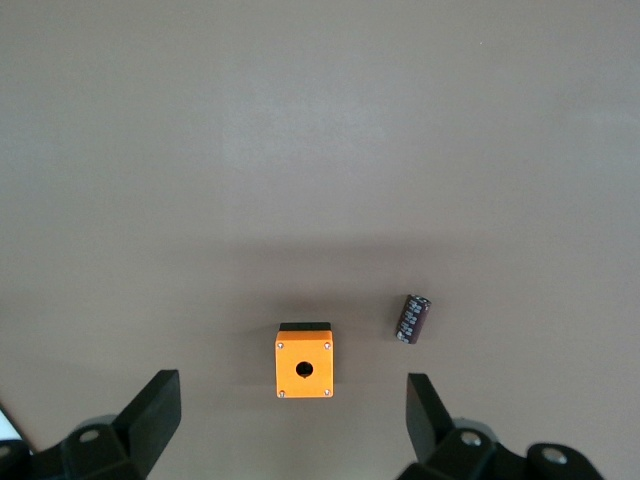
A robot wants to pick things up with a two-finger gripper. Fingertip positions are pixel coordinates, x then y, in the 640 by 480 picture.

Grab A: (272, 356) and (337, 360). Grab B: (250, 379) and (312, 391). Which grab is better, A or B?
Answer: A

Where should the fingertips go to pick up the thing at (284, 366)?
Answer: [[271, 359], [338, 357]]

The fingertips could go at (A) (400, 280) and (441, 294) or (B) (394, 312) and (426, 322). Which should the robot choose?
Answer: B

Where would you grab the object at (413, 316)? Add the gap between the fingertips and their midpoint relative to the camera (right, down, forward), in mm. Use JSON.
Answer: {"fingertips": [[387, 313], [434, 321]], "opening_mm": 67, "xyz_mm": [122, 105, 535]}

